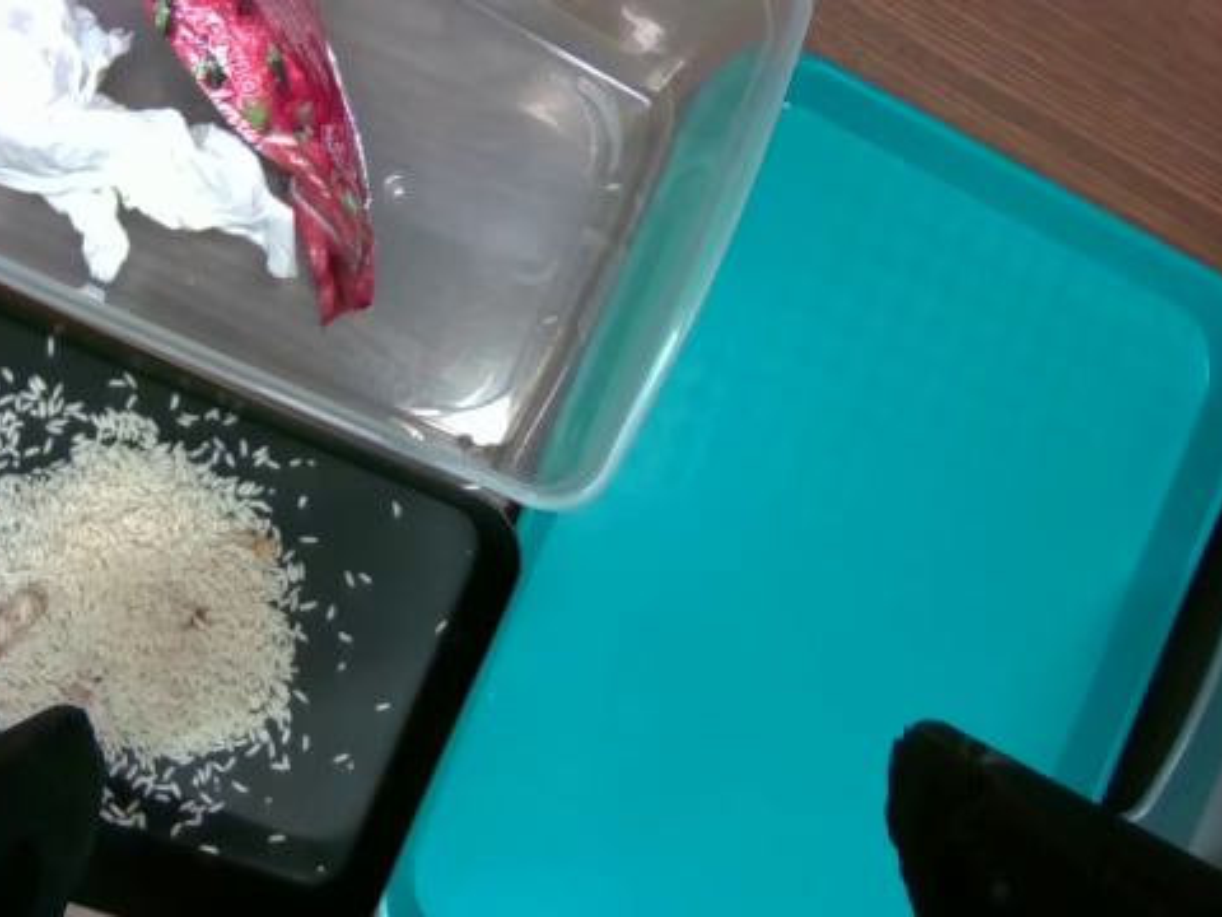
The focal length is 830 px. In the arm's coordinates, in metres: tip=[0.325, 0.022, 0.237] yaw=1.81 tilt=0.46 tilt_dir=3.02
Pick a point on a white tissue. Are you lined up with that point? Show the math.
White tissue: pixel (80, 151)
Where the gripper would land: (395, 525)
Offset right in the image ≈ -0.106 m
Offset up in the image ≈ 0.128 m
Image right, in the arm's axes = (cos(yaw), sin(yaw)) = (cos(1.81), sin(1.81)) = (-0.237, 0.972)
Image up, in the arm's axes = (-sin(yaw), cos(yaw)) = (-0.972, -0.237)
Move = offset right × image right + offset up × image up = -0.106 × (-0.237, 0.972) + 0.128 × (-0.972, -0.237) = (-0.099, -0.133) m
Goal = tip + move = (0.325, 0.022) + (-0.099, -0.133) = (0.226, -0.111) m
Length of the move = √((-0.099)² + (-0.133)²) = 0.166 m
Lined up (within 0.02 m)? 0.166 ≥ 0.02, so no
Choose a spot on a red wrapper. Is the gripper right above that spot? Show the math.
Red wrapper: pixel (250, 42)
Where the gripper would land: (395, 525)
Offset right in the image ≈ -0.052 m
Offset up in the image ≈ 0.170 m
Image right, in the arm's axes = (cos(yaw), sin(yaw)) = (cos(1.81), sin(1.81)) = (-0.237, 0.972)
Image up, in the arm's axes = (-sin(yaw), cos(yaw)) = (-0.972, -0.237)
Move = offset right × image right + offset up × image up = -0.052 × (-0.237, 0.972) + 0.170 × (-0.972, -0.237) = (-0.153, -0.091) m
Goal = tip + move = (0.325, 0.022) + (-0.153, -0.091) = (0.172, -0.069) m
Length of the move = √((-0.153)² + (-0.091)²) = 0.178 m
Lined up (within 0.02 m)? 0.178 ≥ 0.02, so no
